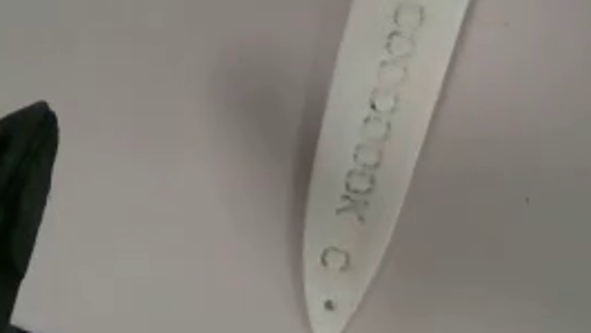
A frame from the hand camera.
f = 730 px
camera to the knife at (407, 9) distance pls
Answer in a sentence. The knife at (407, 9) lies at roughly 16.6 centimeters from the camera.
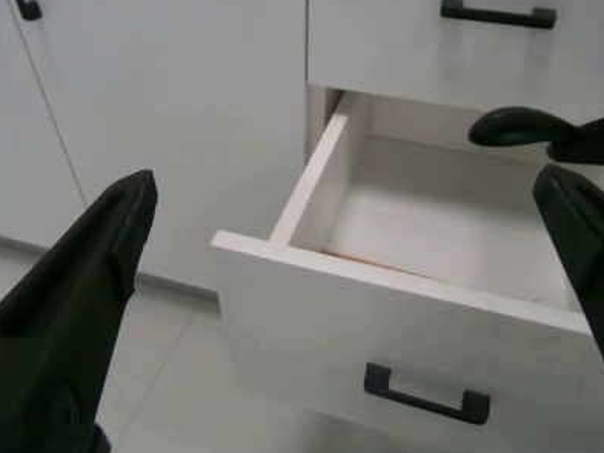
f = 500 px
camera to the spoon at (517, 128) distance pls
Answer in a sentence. The spoon at (517, 128) lies at roughly 33.4 centimeters from the camera.
